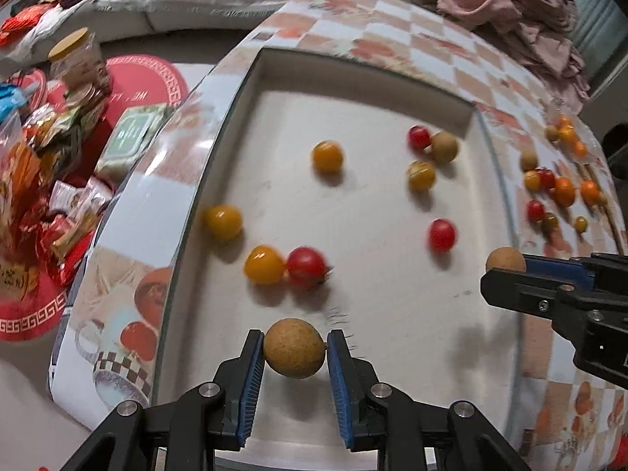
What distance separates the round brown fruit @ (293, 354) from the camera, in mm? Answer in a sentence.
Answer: The estimated depth of the round brown fruit @ (293, 354) from the camera is 105 mm.
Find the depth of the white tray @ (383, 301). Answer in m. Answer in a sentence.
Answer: The white tray @ (383, 301) has a depth from the camera of 0.16 m.
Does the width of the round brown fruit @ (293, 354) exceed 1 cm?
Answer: yep
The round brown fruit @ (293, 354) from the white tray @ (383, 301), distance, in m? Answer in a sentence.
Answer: Measured in 3D, the distance from the round brown fruit @ (293, 354) to the white tray @ (383, 301) is 0.08 m.
